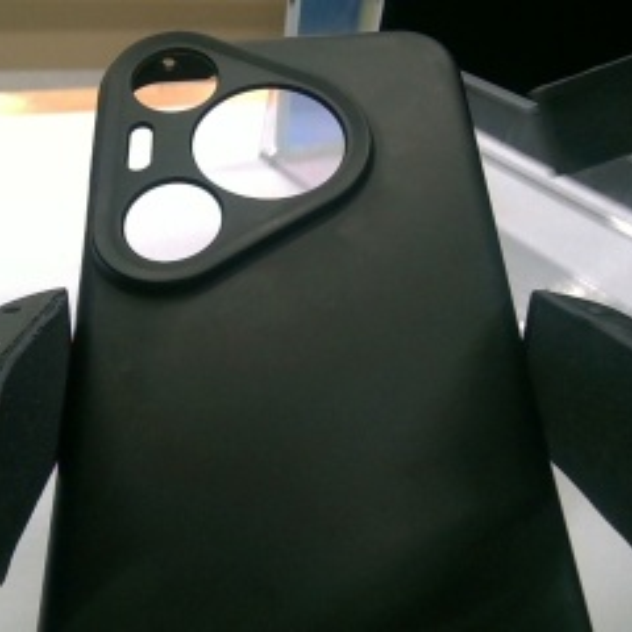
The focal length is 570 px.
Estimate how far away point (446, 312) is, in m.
0.093
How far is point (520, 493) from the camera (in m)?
0.082
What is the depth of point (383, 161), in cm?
10.5
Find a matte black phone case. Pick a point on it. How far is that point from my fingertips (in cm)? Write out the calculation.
Where the fingertips would meet: pixel (285, 354), depth: about 11.4 cm
Matte black phone case: pixel (309, 488), depth: about 8.5 cm
Ahead = object depth - fingertip depth = 8.5 - 11.4 = -2.9 cm
Right of the fingertips: about 0.1 cm
Down from the fingertips: about 1.8 cm
Distance = sqrt(ahead^2 + right^2 + down^2) = sqrt((-2.9)^2 + 0.1^2 + 1.8^2) = 3.4 cm
